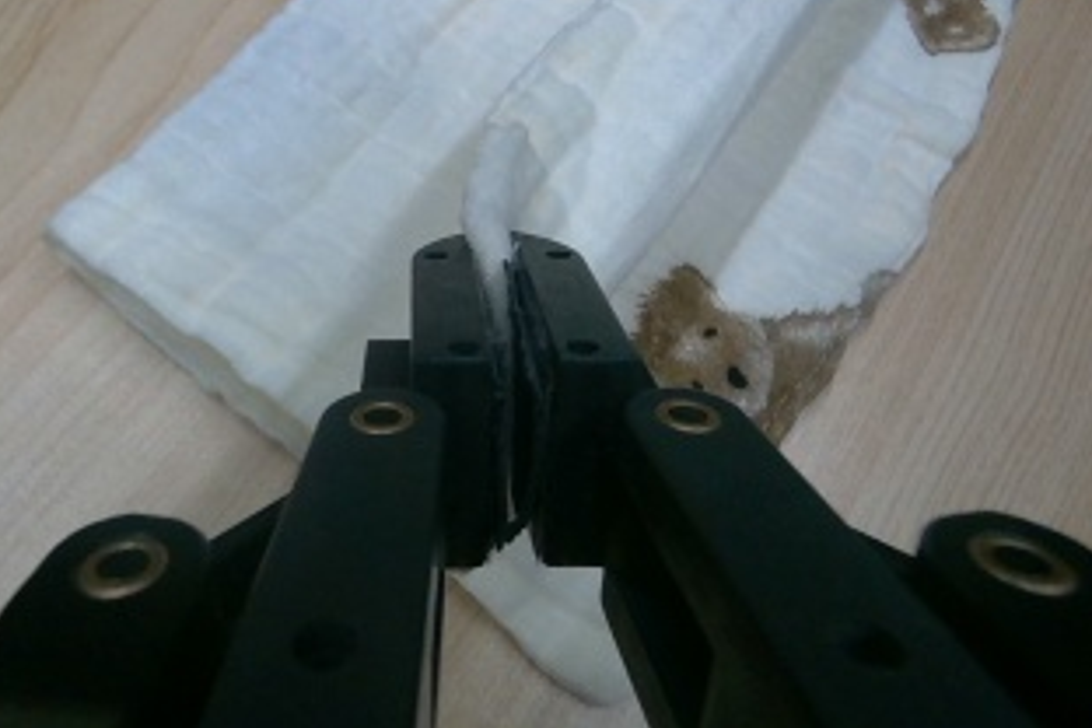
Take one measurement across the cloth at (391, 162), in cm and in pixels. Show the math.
True span ≈ 21.6 cm
Edge pixels: (61, 250), (907, 25)
Apparent span = √((907 - 61)² + (250 - 25)²) = 875 px
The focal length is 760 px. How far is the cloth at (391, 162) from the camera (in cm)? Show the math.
Distance = focal length × true span / apparent span = 760 × 21.6 / 875 = 18.8 cm
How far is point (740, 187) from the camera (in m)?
0.174
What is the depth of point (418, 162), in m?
0.170
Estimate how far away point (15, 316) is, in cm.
14.9
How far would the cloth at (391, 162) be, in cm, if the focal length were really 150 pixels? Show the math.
Distance = focal length × true span / apparent span = 150 × 21.6 / 875 = 3.7 cm
